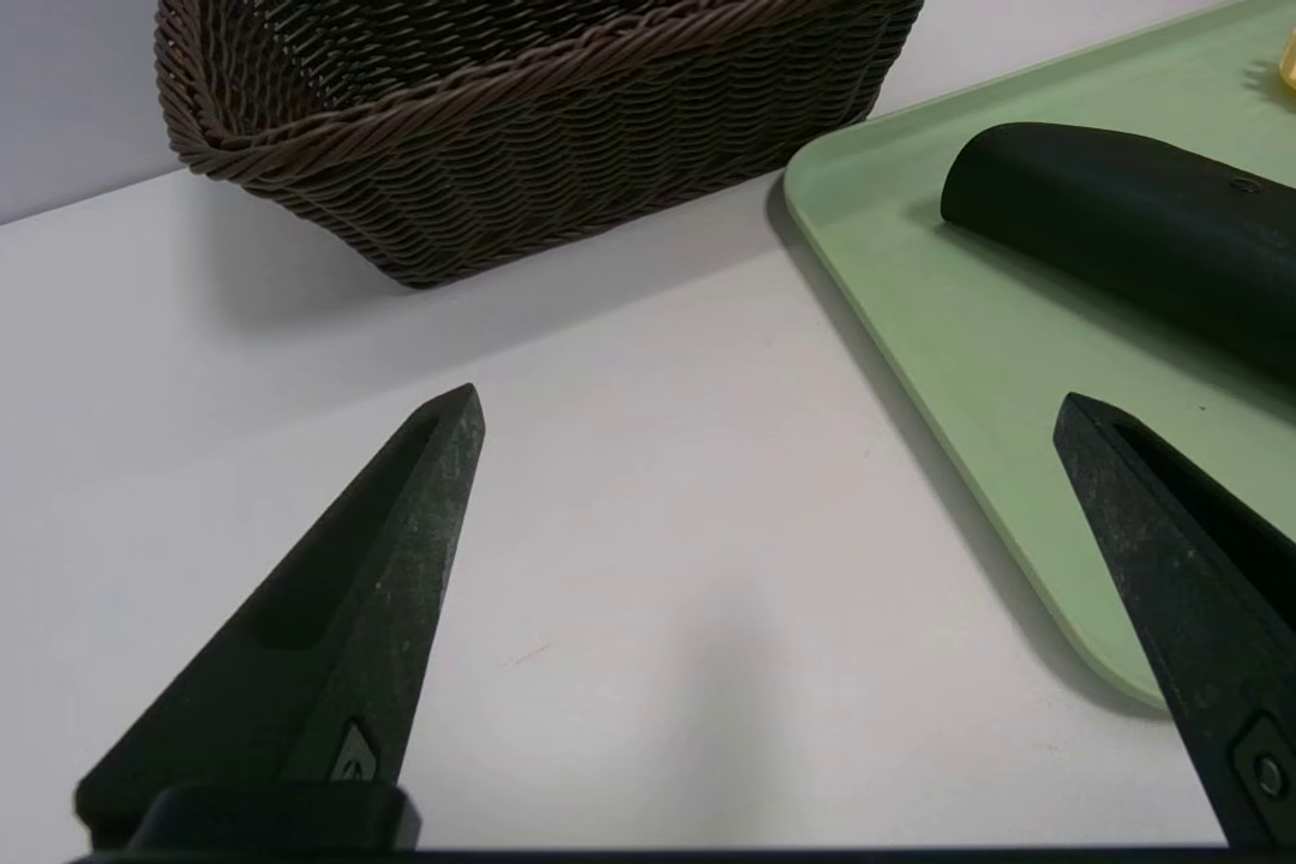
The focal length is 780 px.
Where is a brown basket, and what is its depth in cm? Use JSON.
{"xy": [465, 130], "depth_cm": 25.8}
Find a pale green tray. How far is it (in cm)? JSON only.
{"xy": [999, 337], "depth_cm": 28.5}
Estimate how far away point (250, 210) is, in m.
0.39
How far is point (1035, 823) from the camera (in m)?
0.20
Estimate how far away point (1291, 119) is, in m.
0.33
